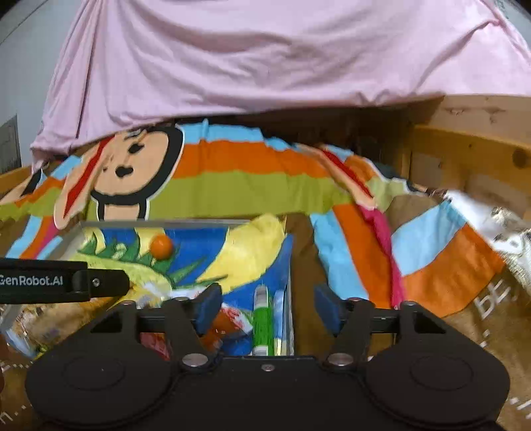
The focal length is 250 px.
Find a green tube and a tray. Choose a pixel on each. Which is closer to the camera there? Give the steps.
Green tube: pixel (262, 318), depth ≈ 21.3 cm
Tray: pixel (165, 221), depth ≈ 33.9 cm
Depths: 21.3 < 33.9
Closer to the camera: green tube
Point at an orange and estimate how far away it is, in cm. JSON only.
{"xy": [161, 246], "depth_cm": 30.9}
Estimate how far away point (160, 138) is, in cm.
46.7
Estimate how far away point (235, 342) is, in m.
0.20
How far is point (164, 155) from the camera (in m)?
0.44
